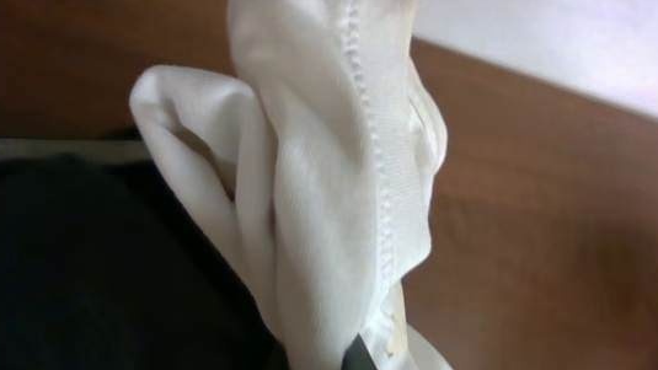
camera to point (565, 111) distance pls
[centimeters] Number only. 43.5
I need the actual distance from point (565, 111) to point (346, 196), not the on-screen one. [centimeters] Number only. 43.7
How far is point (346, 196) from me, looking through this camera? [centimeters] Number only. 8.6
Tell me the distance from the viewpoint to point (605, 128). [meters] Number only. 0.451
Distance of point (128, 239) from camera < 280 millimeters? yes
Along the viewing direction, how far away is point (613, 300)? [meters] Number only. 0.392
